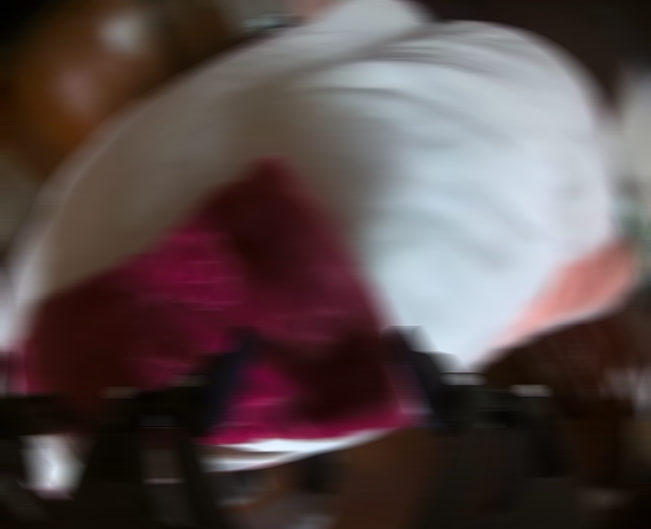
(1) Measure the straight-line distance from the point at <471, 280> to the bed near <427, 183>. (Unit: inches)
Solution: 3.1 inches
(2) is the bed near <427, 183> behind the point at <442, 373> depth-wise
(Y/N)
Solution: Y
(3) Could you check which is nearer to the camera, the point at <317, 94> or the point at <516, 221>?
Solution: The point at <516, 221>
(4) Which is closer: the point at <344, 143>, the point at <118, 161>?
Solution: The point at <344, 143>
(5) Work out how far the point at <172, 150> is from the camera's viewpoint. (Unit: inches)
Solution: 12.2 inches
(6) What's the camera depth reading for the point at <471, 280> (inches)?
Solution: 6.5 inches
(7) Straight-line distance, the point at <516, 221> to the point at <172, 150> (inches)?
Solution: 17.4 inches
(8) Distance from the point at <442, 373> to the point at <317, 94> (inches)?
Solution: 10.6 inches
